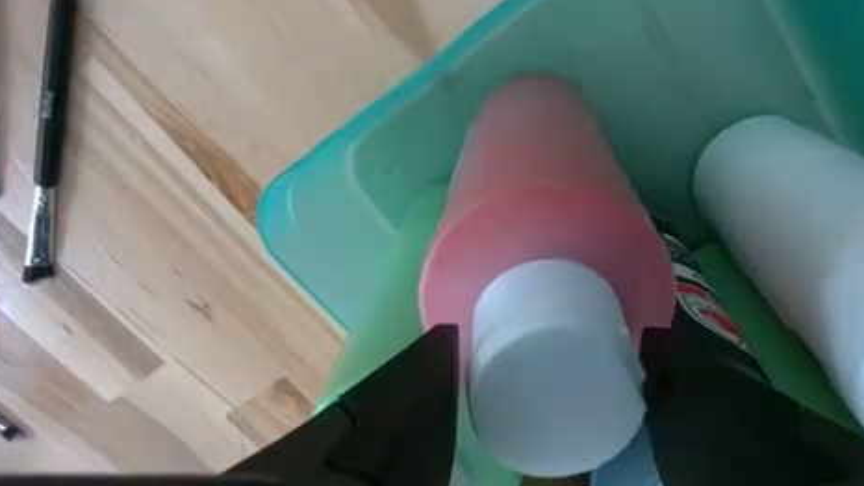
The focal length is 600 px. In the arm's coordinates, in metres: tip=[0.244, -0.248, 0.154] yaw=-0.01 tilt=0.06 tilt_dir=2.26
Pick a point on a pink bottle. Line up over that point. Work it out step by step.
Pink bottle: at (540, 240)
Going straight down, the gripper lands at: (552, 365)
Offset right in the picture ≈ -0.002 m
Offset up in the picture ≈ 0.023 m
Picture right, in the arm's axes = (cos(yaw), sin(yaw)) = (cos(-0.01), sin(-0.01)) = (1.000, -0.010)
Picture up, in the arm's axes = (-sin(yaw), cos(yaw)) = (0.010, 1.000)
Move = offset right × picture right + offset up × picture up = -0.002 × (1.000, -0.010) + 0.023 × (0.010, 1.000) = (-0.002, 0.023) m
Target = tip + move = (0.244, -0.248) + (-0.002, 0.023) = (0.242, -0.225) m
Length of the move = √((-0.002)² + 0.023²) = 0.023 m
Lined up before the move (within 0.02 m)? 0.023 ≥ 0.02, so no
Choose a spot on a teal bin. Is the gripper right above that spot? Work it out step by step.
Teal bin: at (716, 51)
Going straight down, the gripper lands at: (552, 365)
Offset right in the picture ≈ 0.066 m
Offset up in the picture ≈ 0.060 m
Picture right, in the arm's axes = (cos(yaw), sin(yaw)) = (cos(-0.01), sin(-0.01)) = (1.000, -0.010)
Picture up, in the arm's axes = (-sin(yaw), cos(yaw)) = (0.010, 1.000)
Move = offset right × picture right + offset up × picture up = 0.066 × (1.000, -0.010) + 0.060 × (0.010, 1.000) = (0.067, 0.059) m
Target = tip + move = (0.244, -0.248) + (0.067, 0.059) = (0.311, -0.189) m
Length of the move = √(0.067² + 0.059²) = 0.089 m
Lined up (within 0.02 m)? 0.089 ≥ 0.02, so no
